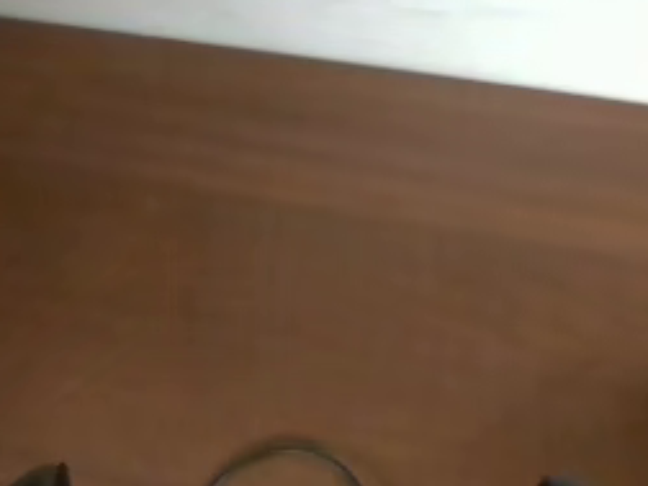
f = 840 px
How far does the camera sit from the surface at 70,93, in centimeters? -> It's 74.4 centimeters away.
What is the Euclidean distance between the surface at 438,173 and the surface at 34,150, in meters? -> ~0.345 meters
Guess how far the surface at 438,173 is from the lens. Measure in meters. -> 0.690 meters.
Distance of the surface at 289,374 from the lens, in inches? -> Approximately 24.1 inches.
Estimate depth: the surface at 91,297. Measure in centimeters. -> About 64.8 centimeters from the camera.
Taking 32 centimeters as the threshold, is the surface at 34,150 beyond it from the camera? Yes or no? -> Yes.
